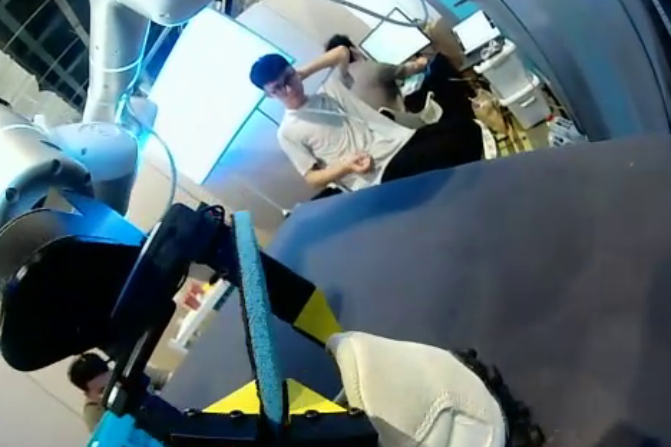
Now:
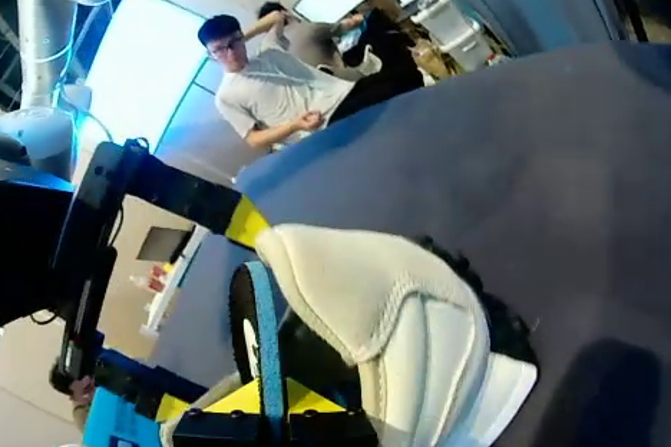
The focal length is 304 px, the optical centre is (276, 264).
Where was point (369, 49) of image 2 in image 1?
[431, 95]
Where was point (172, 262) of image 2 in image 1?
[212, 283]
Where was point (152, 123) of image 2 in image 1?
[212, 144]
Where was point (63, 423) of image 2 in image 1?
[73, 414]
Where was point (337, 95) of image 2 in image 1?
[396, 141]
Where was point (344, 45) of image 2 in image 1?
[407, 88]
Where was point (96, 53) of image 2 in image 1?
[163, 65]
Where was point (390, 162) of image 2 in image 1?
[445, 239]
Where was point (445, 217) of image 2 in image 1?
[489, 311]
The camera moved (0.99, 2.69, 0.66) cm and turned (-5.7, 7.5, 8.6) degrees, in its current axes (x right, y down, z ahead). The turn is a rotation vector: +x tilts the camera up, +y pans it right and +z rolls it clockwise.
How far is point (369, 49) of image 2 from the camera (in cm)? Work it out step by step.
In image 1: (431, 95)
Lens distortion: too large to triangulate
Estimated depth ≈ 154.8 cm
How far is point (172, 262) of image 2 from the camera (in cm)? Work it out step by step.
In image 1: (212, 283)
Lens distortion: small
With the camera's turn undone = (212, 283) rotated by (5.7, -7.5, -8.6) degrees = (171, 266)
Disparity in y = 266 − 262 = 4 px, too small to triangulate
Estimated depth ≈ 184.2 cm
